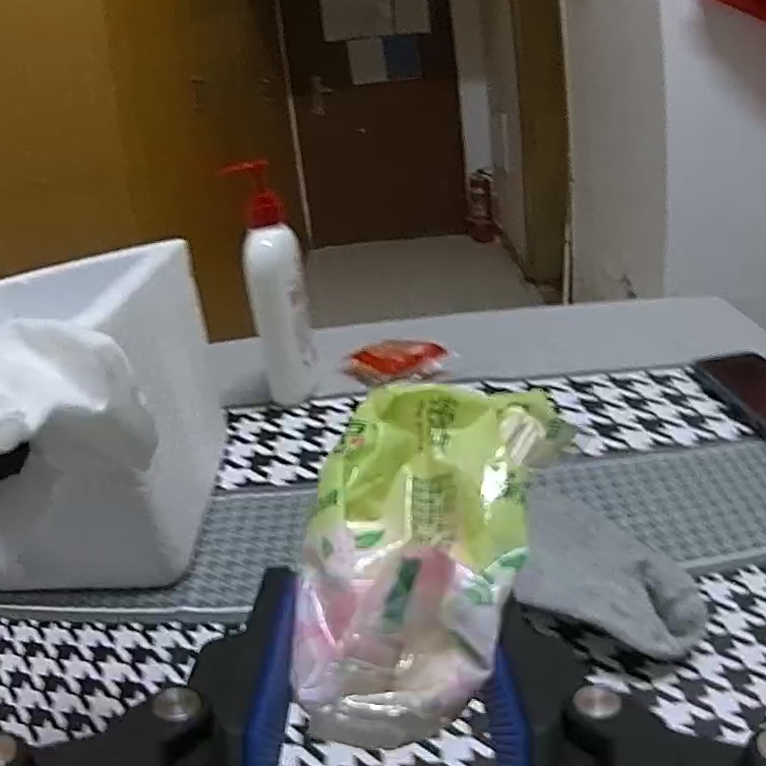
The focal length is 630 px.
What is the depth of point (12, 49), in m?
1.160
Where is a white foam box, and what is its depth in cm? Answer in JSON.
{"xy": [108, 525], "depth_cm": 31.1}
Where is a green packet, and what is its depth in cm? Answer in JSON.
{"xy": [424, 527], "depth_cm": 11.1}
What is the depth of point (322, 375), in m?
0.557
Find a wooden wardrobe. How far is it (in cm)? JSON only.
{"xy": [78, 39], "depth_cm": 116.6}
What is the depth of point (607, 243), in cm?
173.4
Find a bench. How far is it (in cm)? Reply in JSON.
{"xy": [587, 334], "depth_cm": 57.4}
